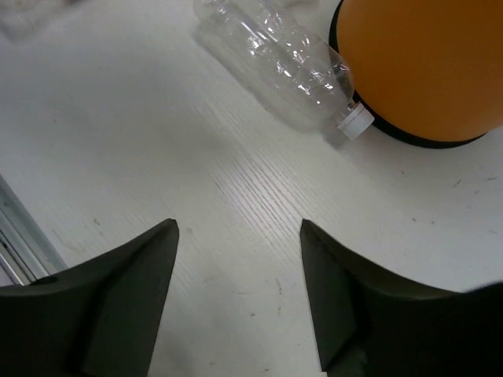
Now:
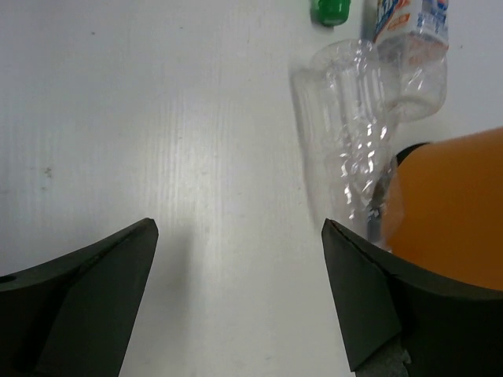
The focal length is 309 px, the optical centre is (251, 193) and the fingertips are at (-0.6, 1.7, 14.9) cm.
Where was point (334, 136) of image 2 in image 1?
[250, 54]
